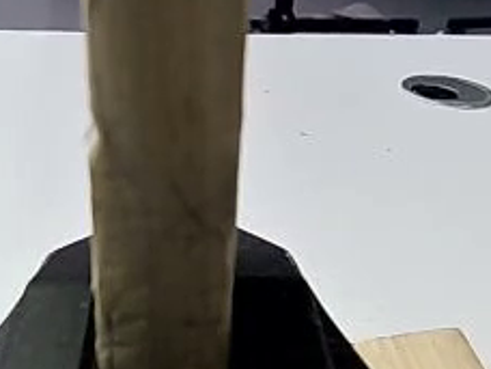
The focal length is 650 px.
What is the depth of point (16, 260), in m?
0.247
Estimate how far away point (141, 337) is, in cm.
6.2
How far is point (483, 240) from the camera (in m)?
0.275
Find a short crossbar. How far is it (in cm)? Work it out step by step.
Position in the image: (169, 126)
Opposite edges: (91, 249), (235, 249)
Apparent size = 235 − 91 = 144 px
Actual size ≈ 1.3 cm
Depth = focal length × actual size ÷ apparent size = 650 × 1.3 ÷ 144 = 5.9 cm
